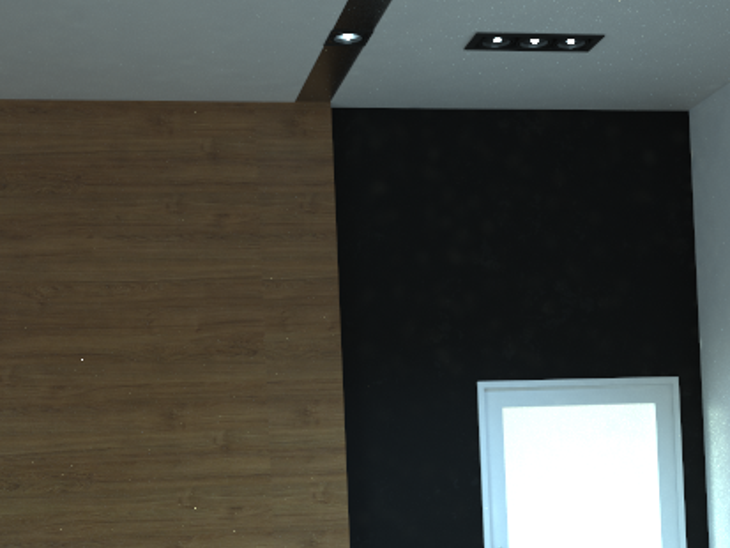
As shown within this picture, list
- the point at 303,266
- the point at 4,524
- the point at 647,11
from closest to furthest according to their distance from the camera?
the point at 647,11 → the point at 4,524 → the point at 303,266

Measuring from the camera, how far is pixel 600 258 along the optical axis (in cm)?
910

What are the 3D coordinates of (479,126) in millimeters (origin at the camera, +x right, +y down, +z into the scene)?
(651, -823, 9096)

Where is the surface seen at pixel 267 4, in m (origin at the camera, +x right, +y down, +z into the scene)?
(-0.43, -1.19, 7.23)

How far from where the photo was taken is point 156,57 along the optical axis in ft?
26.0

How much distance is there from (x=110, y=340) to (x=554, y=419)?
254 cm

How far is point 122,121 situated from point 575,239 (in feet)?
8.61

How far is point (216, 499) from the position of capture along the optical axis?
8.35 meters

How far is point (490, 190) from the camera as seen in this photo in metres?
9.04

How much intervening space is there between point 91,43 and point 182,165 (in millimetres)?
1138

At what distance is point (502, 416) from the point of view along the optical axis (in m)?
8.86

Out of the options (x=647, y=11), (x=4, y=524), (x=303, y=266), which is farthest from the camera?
(x=303, y=266)

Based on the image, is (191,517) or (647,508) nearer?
(191,517)

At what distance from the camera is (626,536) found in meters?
8.88

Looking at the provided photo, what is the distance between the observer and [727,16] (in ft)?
25.2

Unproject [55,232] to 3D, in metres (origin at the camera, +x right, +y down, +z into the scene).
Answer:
(-1.64, -0.21, 8.43)

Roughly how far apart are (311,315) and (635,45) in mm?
2200

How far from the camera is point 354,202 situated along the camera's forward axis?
29.1 feet

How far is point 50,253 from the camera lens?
841 centimetres

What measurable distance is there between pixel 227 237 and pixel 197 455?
1.19 meters

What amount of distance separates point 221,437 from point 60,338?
1.00 metres

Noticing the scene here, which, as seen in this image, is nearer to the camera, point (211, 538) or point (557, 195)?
point (211, 538)
